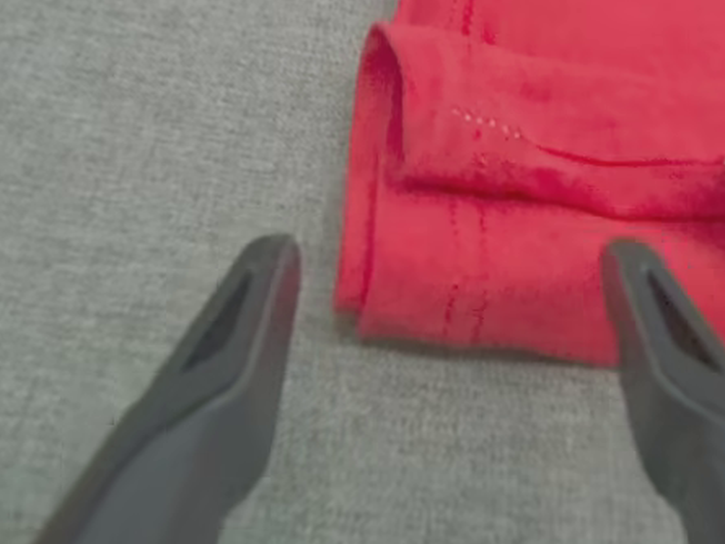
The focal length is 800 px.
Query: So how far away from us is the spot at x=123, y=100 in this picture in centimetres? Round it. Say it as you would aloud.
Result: Fifteen centimetres
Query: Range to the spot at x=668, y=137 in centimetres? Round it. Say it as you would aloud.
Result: Thirteen centimetres
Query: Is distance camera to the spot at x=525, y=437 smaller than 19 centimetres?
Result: Yep
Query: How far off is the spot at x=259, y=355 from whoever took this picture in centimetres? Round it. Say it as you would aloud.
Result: Nine centimetres
